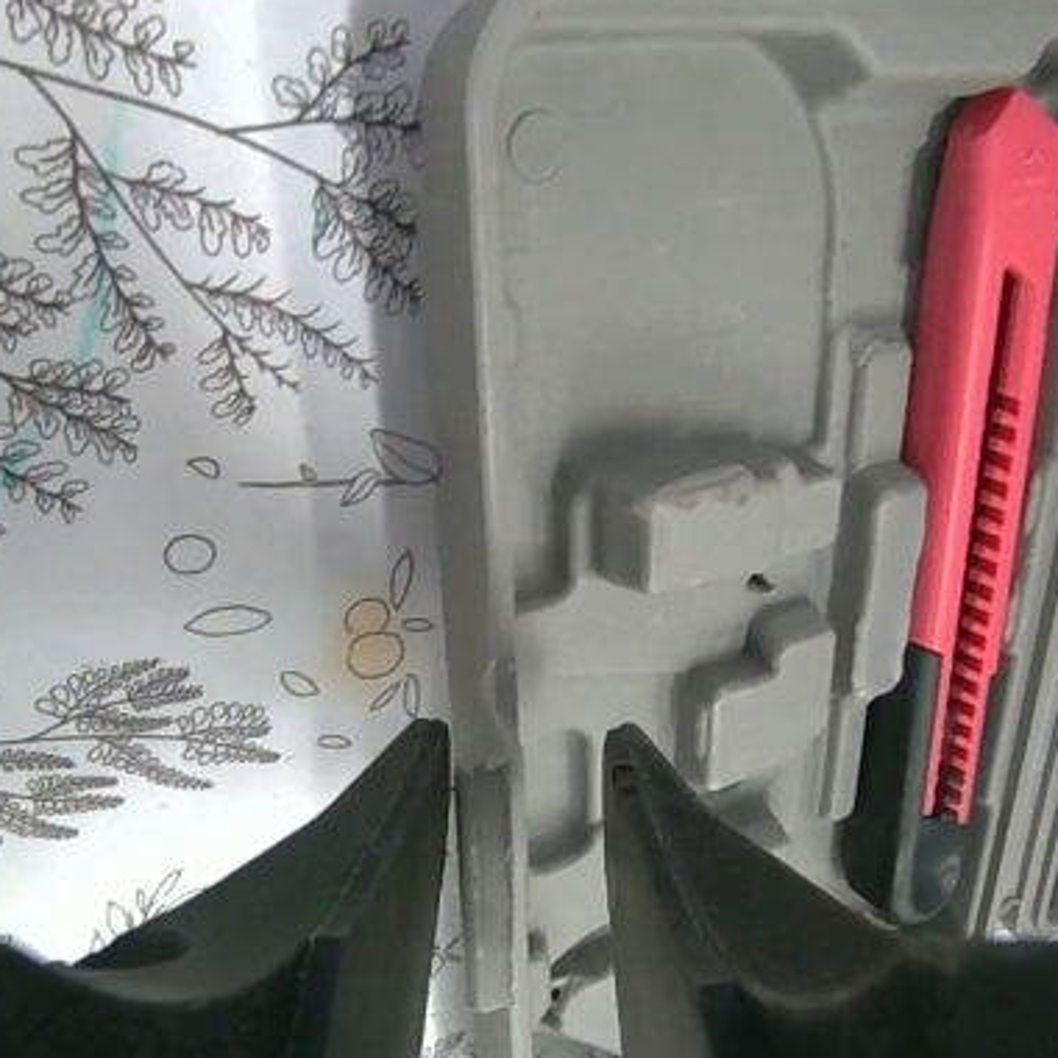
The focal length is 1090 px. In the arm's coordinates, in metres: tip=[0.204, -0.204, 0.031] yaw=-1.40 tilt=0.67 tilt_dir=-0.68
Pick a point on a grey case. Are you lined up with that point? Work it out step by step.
Grey case: at (680, 179)
Spot straight below the gripper: (519, 739)
Gap right in the image ≈ 0.037 m
Gap up in the image ≈ 0.069 m
Image right, in the arm's axes = (cos(yaw), sin(yaw)) = (cos(-1.40), sin(-1.40)) = (0.170, -0.985)
Image up, in the arm's axes = (-sin(yaw), cos(yaw)) = (0.985, 0.170)
Move = gap right × image right + gap up × image up = 0.037 × (0.170, -0.985) + 0.069 × (0.985, 0.170) = (0.074, -0.025) m
Target = tip + move = (0.204, -0.204) + (0.074, -0.025) = (0.278, -0.229) m
Distance to move = √(0.074² + (-0.025)²) = 0.078 m
Lined up (within 0.02 m)? 0.078 ≥ 0.02, so no
